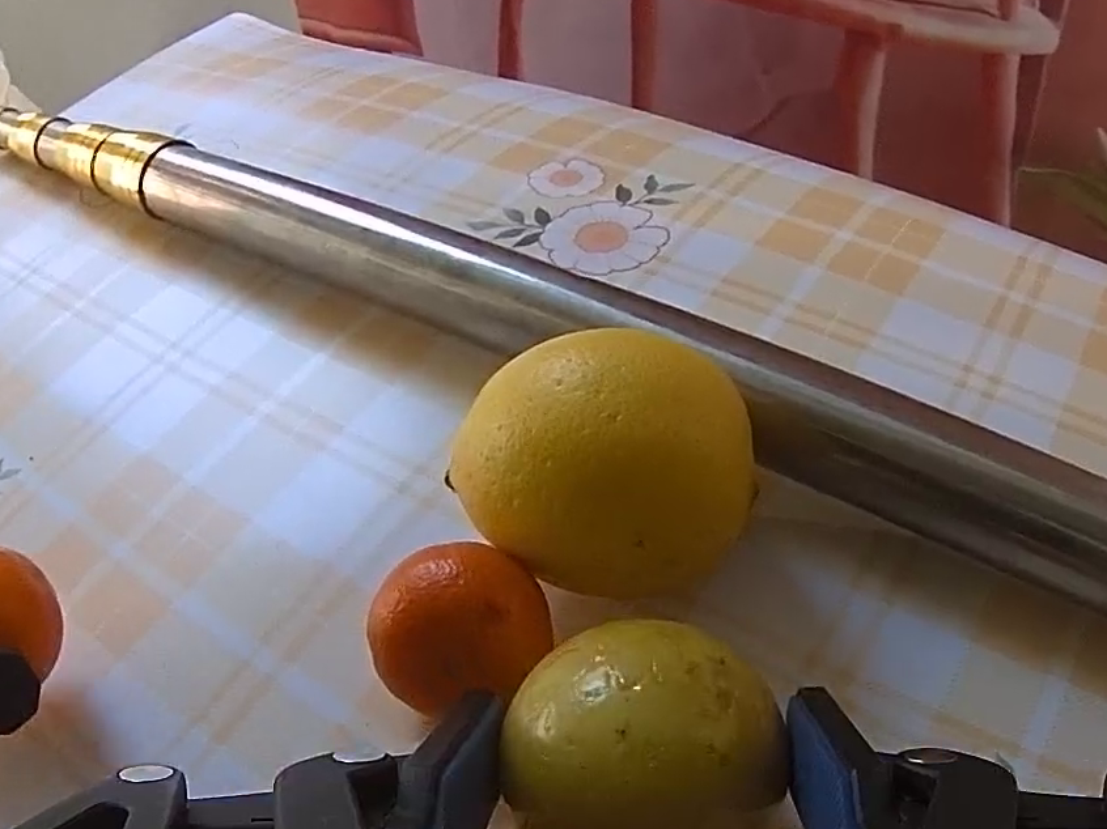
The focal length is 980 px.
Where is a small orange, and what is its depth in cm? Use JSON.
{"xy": [462, 617], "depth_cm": 17.6}
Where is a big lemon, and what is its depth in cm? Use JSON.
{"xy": [599, 458], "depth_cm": 17.8}
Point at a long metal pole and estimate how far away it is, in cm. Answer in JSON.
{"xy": [898, 458], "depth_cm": 20.6}
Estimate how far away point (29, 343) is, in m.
0.280
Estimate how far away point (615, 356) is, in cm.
18.7
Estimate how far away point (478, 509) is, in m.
0.192
